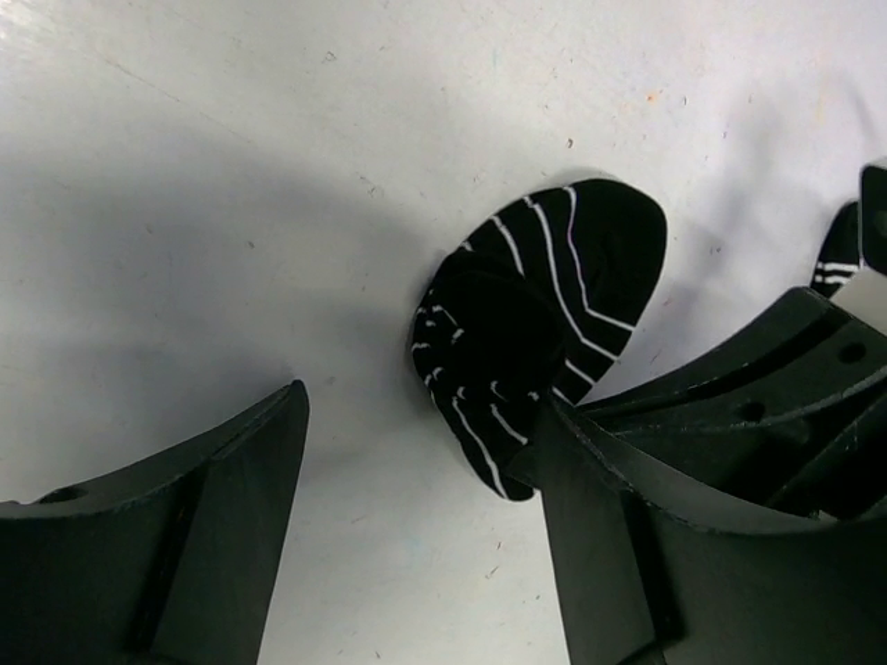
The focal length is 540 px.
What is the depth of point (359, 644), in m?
0.204
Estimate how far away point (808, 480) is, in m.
0.170
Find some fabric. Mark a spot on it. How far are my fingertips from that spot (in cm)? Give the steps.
Where the fingertips would meet: pixel (419, 400), depth ≈ 14.9 cm
Fabric: pixel (528, 312), depth ≈ 17.7 cm
Forward = object depth - fingertip depth = 17.7 - 14.9 = 2.8 cm
Right of the fingertips ≈ 3.4 cm
Down from the fingertips ≈ -2.5 cm
Total distance = sqrt(forward^2 + right^2 + down^2) = sqrt(2.8^2 + 3.4^2 + (-2.5)^2) = 5.1 cm
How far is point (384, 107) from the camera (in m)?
0.141
